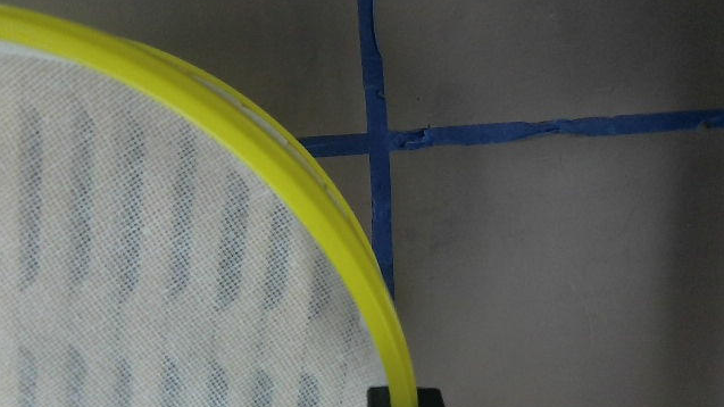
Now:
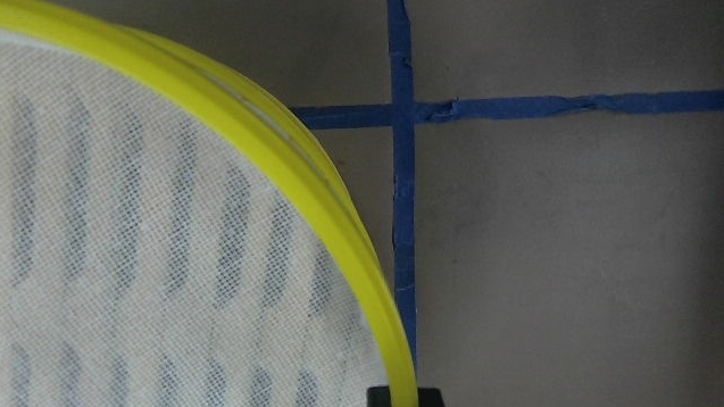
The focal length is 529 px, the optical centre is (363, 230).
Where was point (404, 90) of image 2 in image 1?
[378, 120]
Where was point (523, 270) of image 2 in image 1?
[497, 284]
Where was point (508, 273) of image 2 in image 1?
[483, 288]
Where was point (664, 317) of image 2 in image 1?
[632, 326]
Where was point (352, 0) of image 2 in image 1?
[328, 39]
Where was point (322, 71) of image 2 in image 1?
[301, 104]
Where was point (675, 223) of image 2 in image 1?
[638, 237]
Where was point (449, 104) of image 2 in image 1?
[421, 131]
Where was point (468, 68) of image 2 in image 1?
[438, 99]
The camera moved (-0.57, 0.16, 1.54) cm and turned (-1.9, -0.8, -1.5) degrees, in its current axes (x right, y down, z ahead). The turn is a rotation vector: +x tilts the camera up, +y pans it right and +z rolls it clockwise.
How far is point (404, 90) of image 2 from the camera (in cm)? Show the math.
Match in image 1: (378, 120)
Lens distortion: small
Corrected for the turn = (378, 120) rotated by (1.9, 0.8, 1.5) degrees = (389, 102)
Parallax in x = 389 − 404 = -15 px
Pixels from centre = 389 − 363 = 26 px
Depth = (focal length × move right − pixels from centre × move ahead) ÷ parallax = (529 × (-0.57) − 26 × 1.54) ÷ (-15) = (-301.53 − 40.04) ÷ (-15) = -341.57 ÷ (-15) = 22.8 cm
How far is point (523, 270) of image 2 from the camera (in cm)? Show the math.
Match in image 1: (497, 284)
Lens distortion: small
Corrected for the turn = (497, 284) rotated by (1.9, 0.8, 1.5) degrees = (503, 270)
Parallax in x = 503 − 523 = -20 px
Pixels from centre = 503 − 363 = 140 px
Depth = (focal length × move right − pixels from centre × move ahead) ÷ parallax = (529 × (-0.57) − 140 × 1.54) ÷ (-20) = (-301.53 − 215.6) ÷ (-20) = -517.13 ÷ (-20) = 25.9 cm
